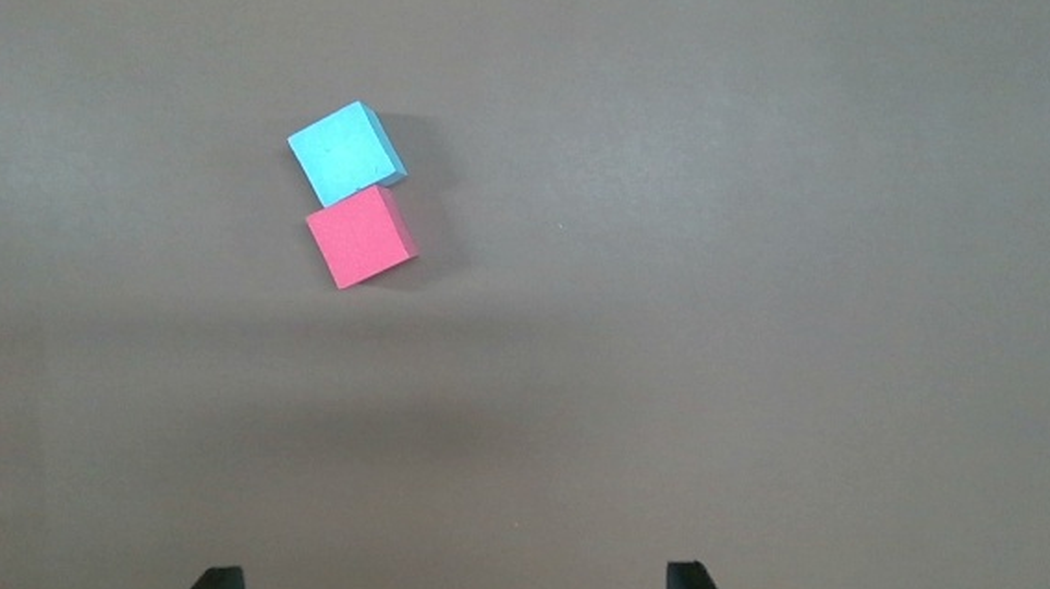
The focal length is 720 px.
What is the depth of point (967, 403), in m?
0.587
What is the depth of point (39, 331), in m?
0.612
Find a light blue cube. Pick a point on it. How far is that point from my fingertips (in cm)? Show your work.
Where the fingertips would meet: pixel (458, 573), depth ≈ 16.4 cm
Light blue cube: pixel (346, 154), depth ≈ 52.5 cm
Forward = object depth − fingertip depth = 52.5 − 16.4 = 36.1 cm
Right of the fingertips ≈ -10.6 cm
Down from the fingertips ≈ -17.7 cm
Straight-line distance = √(forward² + right² + down²) = √(36.1² + (-10.6)² + (-17.7)²) = 41.6 cm
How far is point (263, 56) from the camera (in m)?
0.575
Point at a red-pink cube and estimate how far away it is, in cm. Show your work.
Pixel: (363, 237)
Edges: (321, 254), (400, 218)
Apparent size = √((400 − 321)² + (254 − 218)²) = 87 px
Physical size ≈ 6.5 cm
Depth = focal length × physical size ÷ apparent size = 720 × 6.5 ÷ 87 = 53.8 cm
